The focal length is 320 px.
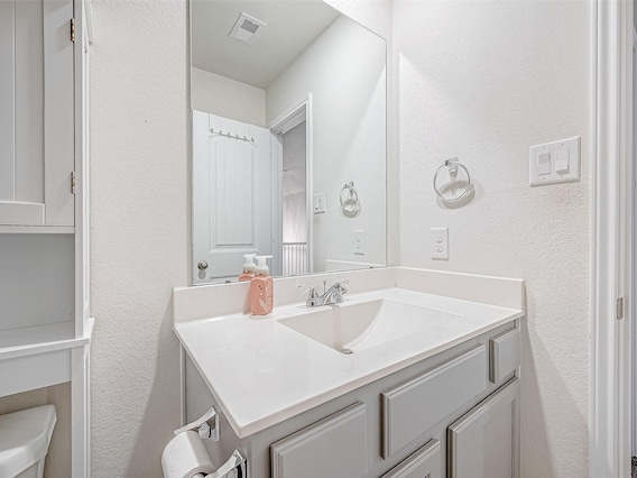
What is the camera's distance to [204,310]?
3.17ft

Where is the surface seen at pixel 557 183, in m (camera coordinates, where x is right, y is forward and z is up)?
(0.73, 0.95, 0.17)

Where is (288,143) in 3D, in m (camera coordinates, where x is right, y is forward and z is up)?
(-0.11, 1.21, 0.36)

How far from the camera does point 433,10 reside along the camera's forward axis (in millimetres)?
1301

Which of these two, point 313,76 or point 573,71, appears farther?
point 313,76

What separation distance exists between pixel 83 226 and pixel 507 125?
123cm

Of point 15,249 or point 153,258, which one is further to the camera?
point 153,258

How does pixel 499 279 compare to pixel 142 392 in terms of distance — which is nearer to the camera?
pixel 142 392

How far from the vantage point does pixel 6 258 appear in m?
0.74

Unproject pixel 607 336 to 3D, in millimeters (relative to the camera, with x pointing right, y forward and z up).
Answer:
(799, 860, -268)

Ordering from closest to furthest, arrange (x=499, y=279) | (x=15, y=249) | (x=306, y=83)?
(x=15, y=249), (x=499, y=279), (x=306, y=83)

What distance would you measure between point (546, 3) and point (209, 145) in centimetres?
114

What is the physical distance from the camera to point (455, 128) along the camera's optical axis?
1.21 meters

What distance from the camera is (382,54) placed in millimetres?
1465

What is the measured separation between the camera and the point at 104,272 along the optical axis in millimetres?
857

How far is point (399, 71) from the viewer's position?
1.45 metres

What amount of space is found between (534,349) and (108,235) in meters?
1.29

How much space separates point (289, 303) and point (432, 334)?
0.51 m

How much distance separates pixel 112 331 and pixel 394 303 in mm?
879

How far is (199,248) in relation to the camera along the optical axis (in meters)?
1.00

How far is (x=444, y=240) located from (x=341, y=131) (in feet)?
2.05

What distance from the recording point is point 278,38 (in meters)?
1.21

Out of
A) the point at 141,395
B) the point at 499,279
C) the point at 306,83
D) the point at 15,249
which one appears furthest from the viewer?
the point at 306,83
